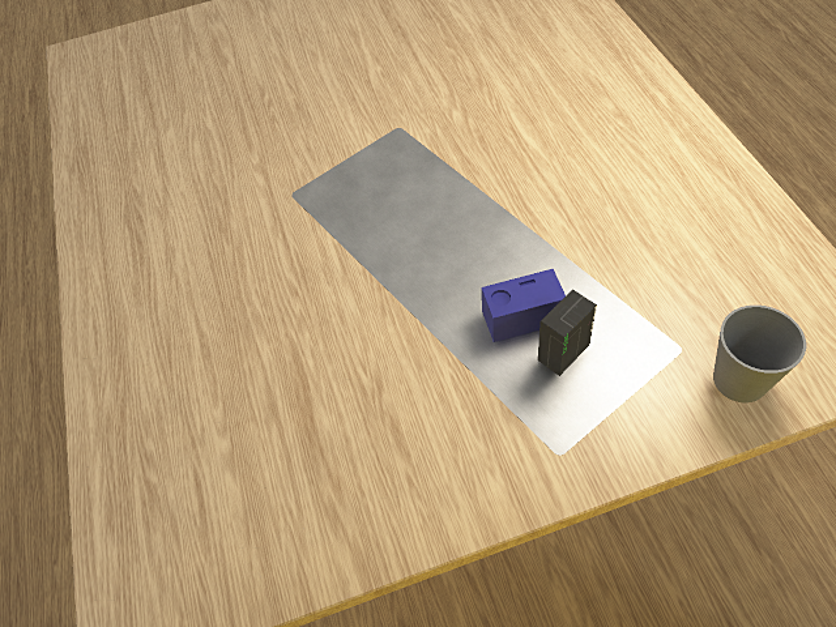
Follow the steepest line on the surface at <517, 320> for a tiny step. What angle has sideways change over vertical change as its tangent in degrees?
0

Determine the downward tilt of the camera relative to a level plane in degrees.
55

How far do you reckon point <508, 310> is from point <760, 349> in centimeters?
30

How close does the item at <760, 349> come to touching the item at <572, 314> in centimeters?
14

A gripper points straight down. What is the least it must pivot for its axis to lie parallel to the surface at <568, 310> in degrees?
90

